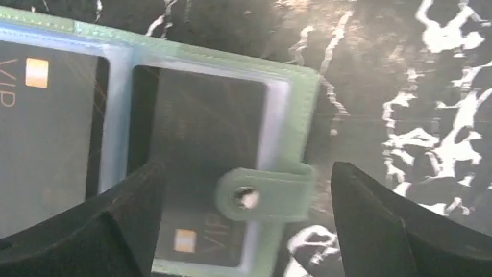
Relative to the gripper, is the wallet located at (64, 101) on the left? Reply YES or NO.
YES

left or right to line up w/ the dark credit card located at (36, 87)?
Left

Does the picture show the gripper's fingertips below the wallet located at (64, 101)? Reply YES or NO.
YES

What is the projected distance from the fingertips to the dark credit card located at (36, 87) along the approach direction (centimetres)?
5.6 centimetres

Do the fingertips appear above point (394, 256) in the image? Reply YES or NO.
YES

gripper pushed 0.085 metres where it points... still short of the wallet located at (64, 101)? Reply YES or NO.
NO

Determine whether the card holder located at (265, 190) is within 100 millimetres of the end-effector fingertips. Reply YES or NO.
YES

